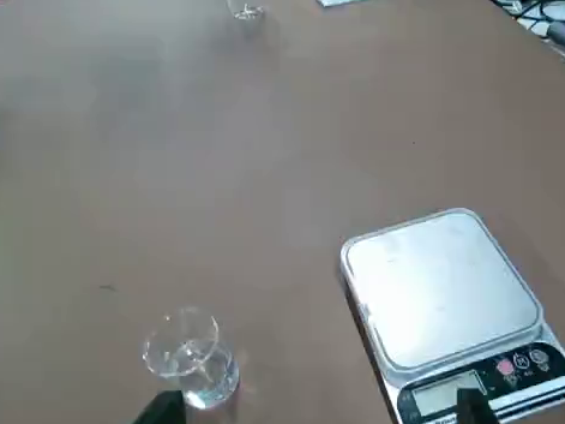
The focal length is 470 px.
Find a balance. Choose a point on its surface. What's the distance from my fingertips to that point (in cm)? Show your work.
Where the fingertips would meet: pixel (325, 391), depth ≈ 15.6 cm
Balance: pixel (451, 320), depth ≈ 38.4 cm
Ahead = object depth - fingertip depth = 38.4 - 15.6 = 22.8 cm
Right of the fingertips ≈ 9.2 cm
Down from the fingertips ≈ 2.1 cm
Distance = √(ahead² + right² + down²) = √(22.8² + 9.2² + 2.1²) = 24.7 cm
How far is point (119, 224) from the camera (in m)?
0.551
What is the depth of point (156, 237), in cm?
53.1
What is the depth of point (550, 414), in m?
0.361
